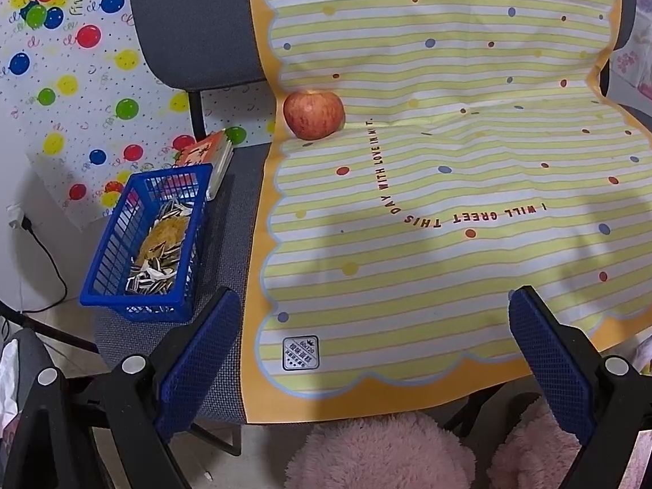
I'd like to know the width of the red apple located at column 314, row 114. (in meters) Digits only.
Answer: 0.084
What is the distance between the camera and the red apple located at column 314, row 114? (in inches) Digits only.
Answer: 17.5
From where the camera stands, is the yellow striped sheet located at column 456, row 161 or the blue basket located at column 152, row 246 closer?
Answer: blue basket
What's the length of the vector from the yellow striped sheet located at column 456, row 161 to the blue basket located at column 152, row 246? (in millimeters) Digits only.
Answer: 347
